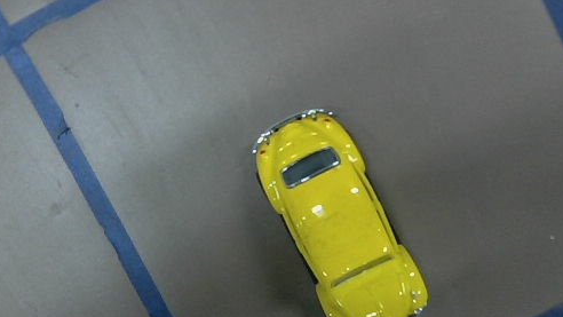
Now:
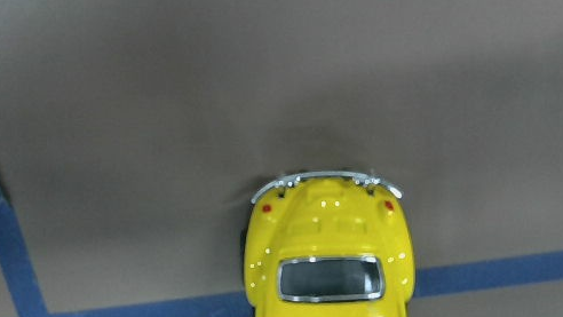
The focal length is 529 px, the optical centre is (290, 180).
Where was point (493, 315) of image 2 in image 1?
out of view
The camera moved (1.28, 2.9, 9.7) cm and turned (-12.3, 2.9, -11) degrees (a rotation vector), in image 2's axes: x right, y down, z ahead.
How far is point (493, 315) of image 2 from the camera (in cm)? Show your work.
Match in image 1: out of view, so can't triangulate
Estimated depth: about 18.2 cm
